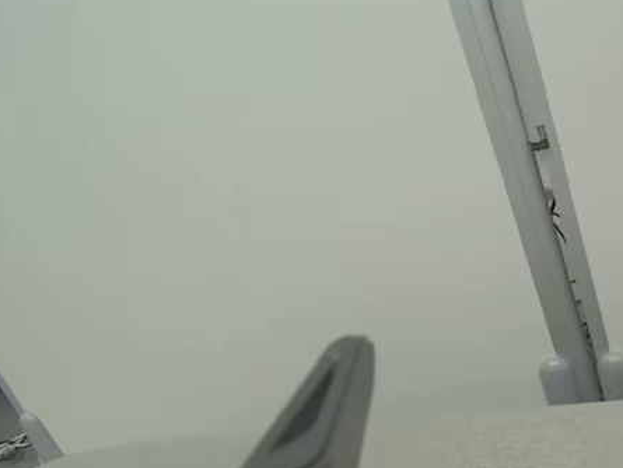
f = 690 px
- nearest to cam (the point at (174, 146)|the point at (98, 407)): The point at (174, 146).
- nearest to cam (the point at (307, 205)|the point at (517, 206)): The point at (517, 206).
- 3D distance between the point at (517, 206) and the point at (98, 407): 0.85 meters.
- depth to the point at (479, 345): 0.80 meters.
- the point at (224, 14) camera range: 0.83 meters.
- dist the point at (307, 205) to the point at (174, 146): 0.19 meters.
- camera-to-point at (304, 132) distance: 0.83 meters.
